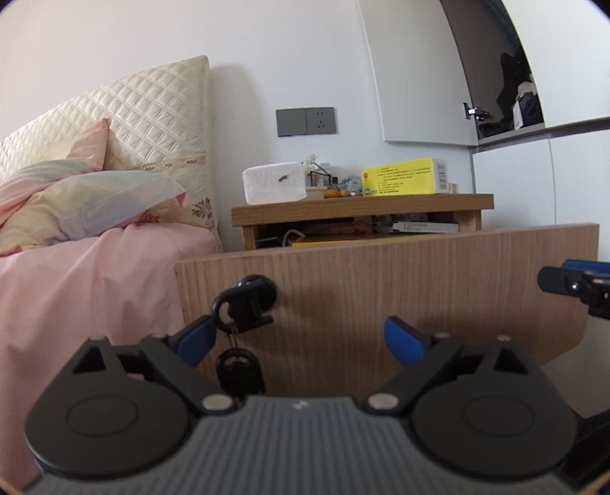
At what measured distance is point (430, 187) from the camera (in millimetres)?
363

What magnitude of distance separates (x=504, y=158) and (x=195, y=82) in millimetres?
897

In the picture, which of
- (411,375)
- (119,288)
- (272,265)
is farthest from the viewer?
(119,288)

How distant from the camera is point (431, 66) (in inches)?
28.11

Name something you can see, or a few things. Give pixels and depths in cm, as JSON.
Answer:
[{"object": "black key", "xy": [244, 299], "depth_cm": 13.5}, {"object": "white tissue box", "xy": [275, 182], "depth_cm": 39.4}, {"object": "yellow box", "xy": [403, 176], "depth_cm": 40.2}, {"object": "bed", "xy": [76, 267], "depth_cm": 19.3}]

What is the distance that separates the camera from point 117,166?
1.979ft

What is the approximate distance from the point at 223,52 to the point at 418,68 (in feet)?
2.06

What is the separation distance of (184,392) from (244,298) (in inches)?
2.96

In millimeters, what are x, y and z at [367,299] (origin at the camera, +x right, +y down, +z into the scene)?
(38, 27, 161)

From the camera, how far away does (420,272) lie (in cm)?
16.0

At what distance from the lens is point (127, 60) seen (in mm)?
664

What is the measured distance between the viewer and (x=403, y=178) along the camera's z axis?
404mm

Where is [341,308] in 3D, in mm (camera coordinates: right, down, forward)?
(22, 32, 161)

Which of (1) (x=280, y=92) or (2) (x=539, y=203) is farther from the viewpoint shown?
(1) (x=280, y=92)

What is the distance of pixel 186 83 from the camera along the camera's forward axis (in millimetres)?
612

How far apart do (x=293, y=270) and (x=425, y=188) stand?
11.82 inches

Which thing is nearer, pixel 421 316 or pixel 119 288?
pixel 421 316

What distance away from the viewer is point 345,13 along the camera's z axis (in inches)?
27.18
